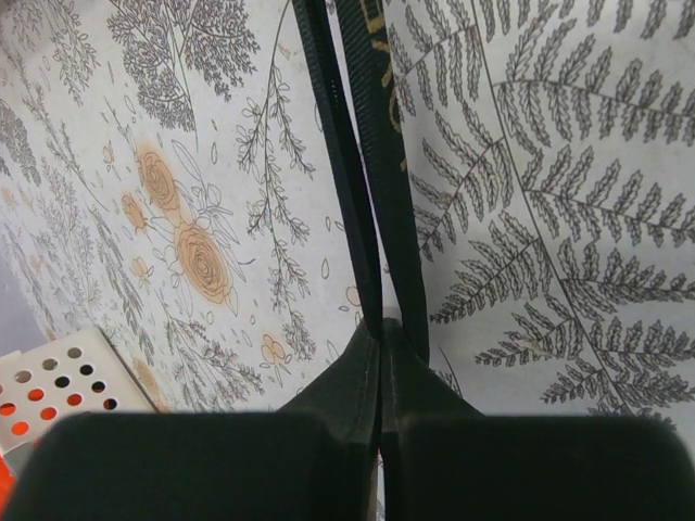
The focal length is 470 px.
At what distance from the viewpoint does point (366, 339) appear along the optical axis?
12.0 cm

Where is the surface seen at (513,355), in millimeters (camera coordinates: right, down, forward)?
(45, 26, 123)

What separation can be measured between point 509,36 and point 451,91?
0.058ft

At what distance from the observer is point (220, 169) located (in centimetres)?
18.1

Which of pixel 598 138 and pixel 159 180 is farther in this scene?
pixel 159 180

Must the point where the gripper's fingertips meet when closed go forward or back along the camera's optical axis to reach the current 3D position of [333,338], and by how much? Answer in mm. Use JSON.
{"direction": "forward", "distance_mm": 26}

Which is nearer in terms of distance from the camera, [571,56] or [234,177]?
[571,56]

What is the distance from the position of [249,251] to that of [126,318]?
16.9cm

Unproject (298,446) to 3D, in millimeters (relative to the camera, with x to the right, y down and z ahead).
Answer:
(-3, 13, 33)

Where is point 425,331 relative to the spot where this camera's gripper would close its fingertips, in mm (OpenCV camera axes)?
(10, 0, -15)

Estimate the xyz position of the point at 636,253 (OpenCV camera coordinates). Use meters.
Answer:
(0.061, -0.002, 0.092)

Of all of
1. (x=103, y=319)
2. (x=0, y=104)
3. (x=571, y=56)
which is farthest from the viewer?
(x=103, y=319)

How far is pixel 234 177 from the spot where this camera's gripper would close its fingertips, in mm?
80

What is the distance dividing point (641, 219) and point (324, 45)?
3.38 inches

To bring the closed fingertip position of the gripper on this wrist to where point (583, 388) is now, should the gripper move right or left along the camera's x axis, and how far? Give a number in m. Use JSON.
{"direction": "right", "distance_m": 0.048}

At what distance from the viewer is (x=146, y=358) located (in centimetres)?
32.4

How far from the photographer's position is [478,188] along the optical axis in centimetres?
11.2

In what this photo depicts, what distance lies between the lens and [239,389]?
246 mm

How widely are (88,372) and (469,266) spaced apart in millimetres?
321

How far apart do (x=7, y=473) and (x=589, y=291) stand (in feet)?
1.26

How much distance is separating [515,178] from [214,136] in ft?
0.38

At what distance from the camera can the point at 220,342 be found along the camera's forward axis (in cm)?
23.9

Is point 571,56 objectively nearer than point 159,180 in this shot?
Yes

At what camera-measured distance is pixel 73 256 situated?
0.34 meters

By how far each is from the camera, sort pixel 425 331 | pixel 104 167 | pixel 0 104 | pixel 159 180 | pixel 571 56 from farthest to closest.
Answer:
pixel 0 104 > pixel 104 167 > pixel 159 180 > pixel 425 331 > pixel 571 56

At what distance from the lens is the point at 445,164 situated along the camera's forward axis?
0.12 m

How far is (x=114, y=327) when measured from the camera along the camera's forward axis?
1.117ft
